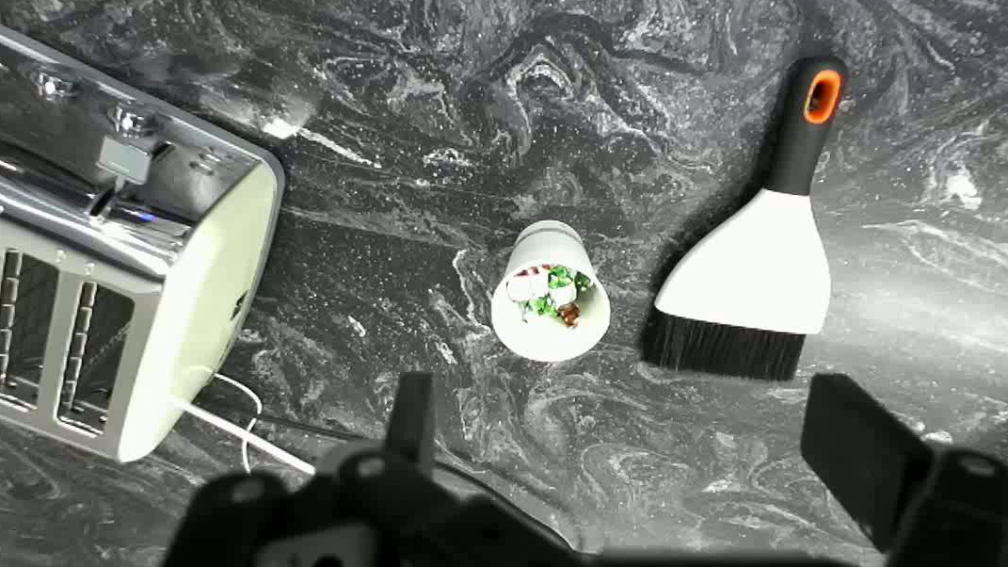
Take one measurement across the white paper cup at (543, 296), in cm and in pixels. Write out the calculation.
Real size ≈ 10.7 cm
Opposite edges: (517, 239), (571, 357)
Size in pixels = √((571 − 517)² + (357 − 239)²) = 130 px
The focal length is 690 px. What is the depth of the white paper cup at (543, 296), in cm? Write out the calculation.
Distance = focal length × real size ÷ size in pixels = 690 × 10.7 ÷ 130 = 56.8 cm
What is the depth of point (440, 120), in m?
0.559
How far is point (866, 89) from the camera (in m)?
0.532
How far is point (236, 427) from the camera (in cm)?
72.6
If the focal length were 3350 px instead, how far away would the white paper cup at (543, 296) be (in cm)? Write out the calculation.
Distance = focal length × real size ÷ size in pixels = 3350 × 10.7 ÷ 130 = 275.7 cm
